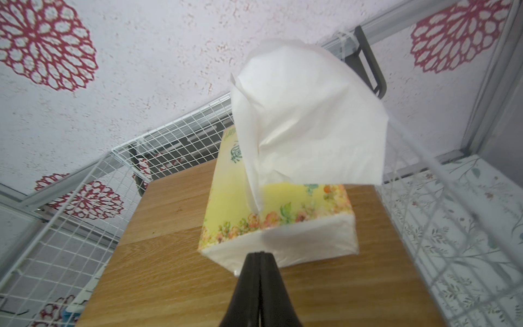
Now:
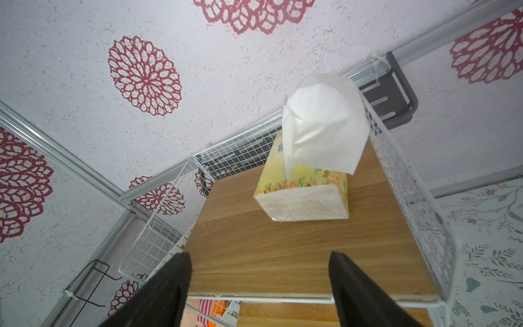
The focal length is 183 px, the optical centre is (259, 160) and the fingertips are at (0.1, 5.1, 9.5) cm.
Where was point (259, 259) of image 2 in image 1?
[202, 307]
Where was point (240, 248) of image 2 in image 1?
[175, 286]
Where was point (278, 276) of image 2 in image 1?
out of view
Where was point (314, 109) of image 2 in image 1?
[282, 88]
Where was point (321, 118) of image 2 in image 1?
[296, 99]
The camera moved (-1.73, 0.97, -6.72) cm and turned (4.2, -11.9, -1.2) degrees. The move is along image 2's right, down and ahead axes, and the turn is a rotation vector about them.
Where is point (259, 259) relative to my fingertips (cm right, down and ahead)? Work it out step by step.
In image 1: (202, 307)
Lens distortion: small
Without the rotation = (202, 307) rotated by (-4.2, 11.9, 1.2) degrees = (236, 322)
Shift in y = 322 - 259 = 63 px
Pixels from centre = 322 - 160 = 162 px
Depth = (focal length * move down - pixels from centre * move ahead) / shift = (183 * 0.97 - 162 * (-6.72)) / 63 = (177.51 - (-1088.64)) / 63 = 1266.15 / 63 = 20.1 cm
Right of the camera ~ 0.0 cm
Down from the camera ~ 10.1 cm
Offset = (right, down, depth) - fingertips = (0.0, 10.1, 20.1) - (0.1, 5.1, 9.5) = (-0.1, 5.0, 10.6) cm
Would the fingertips close on that exact spot? no
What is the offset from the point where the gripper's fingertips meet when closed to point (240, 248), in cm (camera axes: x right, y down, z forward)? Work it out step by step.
In image 1: (175, 286)
Lens distortion: small
Without the rotation = (175, 286) rotated by (-4.2, 11.9, 1.2) degrees = (212, 295)
Shift in y = 295 - 248 = 47 px
Pixels from centre = 295 - 160 = 135 px
Depth = (focal length * move down - pixels from centre * move ahead) / shift = (183 * 0.97 - 135 * (-6.72)) / 47 = (177.51 - (-907.2)) / 47 = 1084.71 / 47 = 23.1 cm
Right of the camera ~ -2.4 cm
Down from the camera ~ 10.4 cm
Offset = (right, down, depth) - fingertips = (-2.4, 10.4, 23.1) - (0.1, 5.1, 9.5) = (-2.5, 5.3, 13.6) cm
Would the fingertips close on that exact spot? no
